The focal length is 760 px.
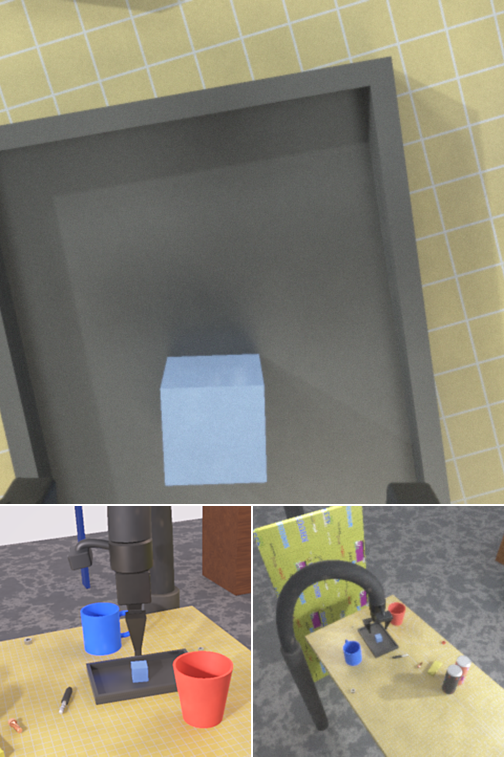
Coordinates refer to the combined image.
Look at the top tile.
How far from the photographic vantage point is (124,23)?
0.670 feet

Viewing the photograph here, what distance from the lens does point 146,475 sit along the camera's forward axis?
0.731ft

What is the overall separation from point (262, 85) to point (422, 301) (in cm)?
7.1

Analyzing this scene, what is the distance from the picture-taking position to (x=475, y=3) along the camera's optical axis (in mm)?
207

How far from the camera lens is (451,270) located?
0.219m

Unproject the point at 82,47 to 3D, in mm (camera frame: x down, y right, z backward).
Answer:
(-56, -46, -205)

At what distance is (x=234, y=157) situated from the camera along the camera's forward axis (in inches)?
8.20

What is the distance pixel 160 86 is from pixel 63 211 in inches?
1.72

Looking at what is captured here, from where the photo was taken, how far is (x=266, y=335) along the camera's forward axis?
217 mm

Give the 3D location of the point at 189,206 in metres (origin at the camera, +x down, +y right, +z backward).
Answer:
(-0.013, -0.017, -0.210)

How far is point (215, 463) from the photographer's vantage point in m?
0.195

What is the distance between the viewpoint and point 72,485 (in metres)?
0.222

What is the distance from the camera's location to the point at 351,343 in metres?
0.219

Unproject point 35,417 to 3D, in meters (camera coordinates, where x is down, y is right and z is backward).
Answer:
(0.047, -0.062, -0.215)

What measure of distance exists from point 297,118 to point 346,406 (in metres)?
0.084

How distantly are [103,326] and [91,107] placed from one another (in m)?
0.062

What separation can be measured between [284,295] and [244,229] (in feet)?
0.073
